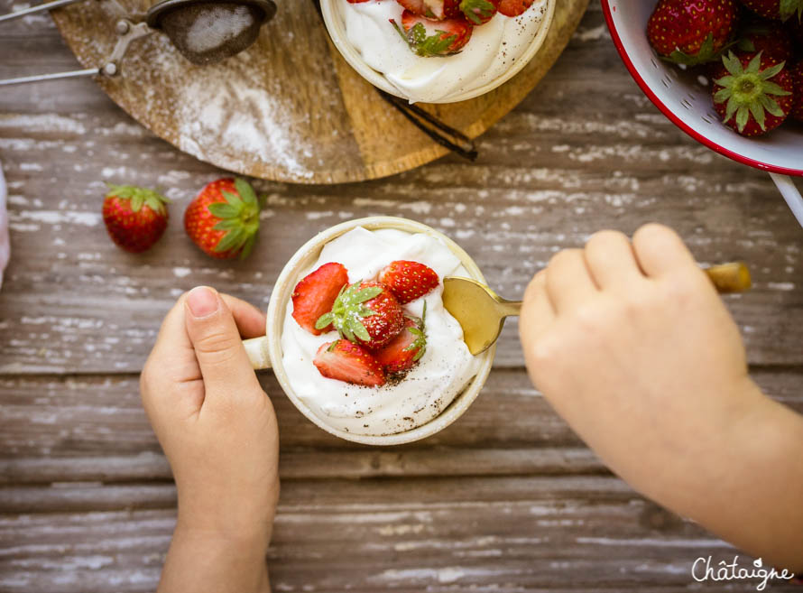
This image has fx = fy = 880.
> Width of the red strawberry in colander near (752, 93) please. Measure in millimeters. Reply in plain English.
About 33 mm, judging by the image.
> Please estimate how far the red strawberry in colander near (752, 93) lies from the gold spoon near (494, 308). Measure in millimeters. Reply in plain English.
That's roughly 140 mm.
> Check whether the width of the white ceramic mug near (283, 296) is under 66 mm.
Nope
> Would you mind estimating how wide the whole strawberry near (365, 315) is (millimeters)? Reply in plain English.
Maybe 24 mm.
> Can u tell how long the gold spoon is
Measure in millimeters. Reply in plain English.
Somewhere around 119 mm.
> How far does the gold spoon lie from the point of view of this shot (millimeters)? Reply in plain English.
It's about 344 mm away.
